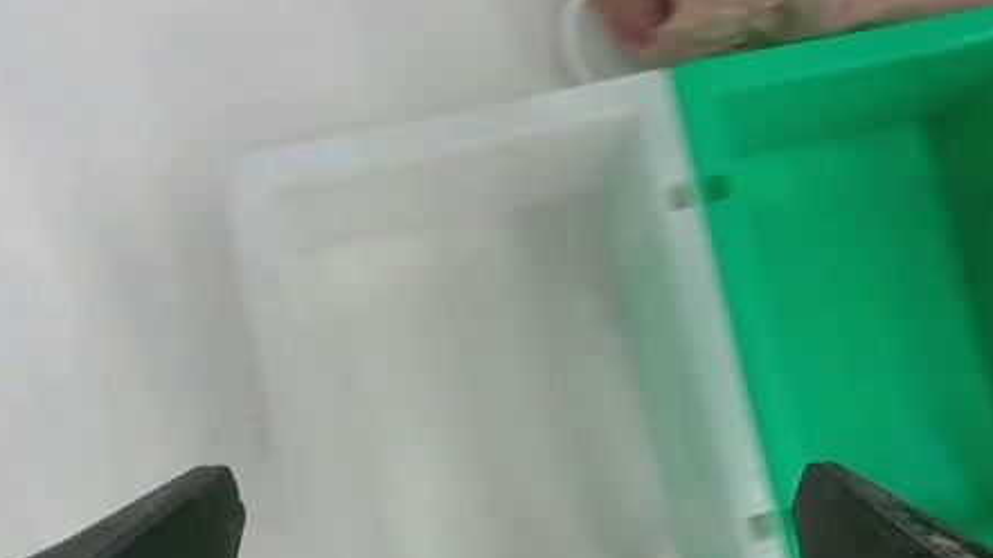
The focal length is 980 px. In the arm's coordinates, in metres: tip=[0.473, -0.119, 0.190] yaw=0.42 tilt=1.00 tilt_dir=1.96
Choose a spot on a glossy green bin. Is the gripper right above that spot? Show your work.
Glossy green bin: pixel (960, 356)
Spot straight below the gripper: (498, 477)
Offset right in the image ≈ 0.160 m
Offset up in the image ≈ 0.039 m
Image right, in the arm's axes = (cos(yaw), sin(yaw)) = (cos(0.42), sin(0.42)) = (0.913, 0.408)
Image up, in the arm's axes = (-sin(yaw), cos(yaw)) = (-0.408, 0.913)
Move = offset right · image right + offset up · image up = 0.160 · (0.913, 0.408) + 0.039 · (-0.408, 0.913) = (0.130, 0.101) m
New position = tip + move = (0.473, -0.119) + (0.130, 0.101) = (0.603, -0.018) m
Length of the move = √(0.130² + 0.101²) = 0.165 m
Lined up (within 0.02 m)? 0.165 ≥ 0.02, so no
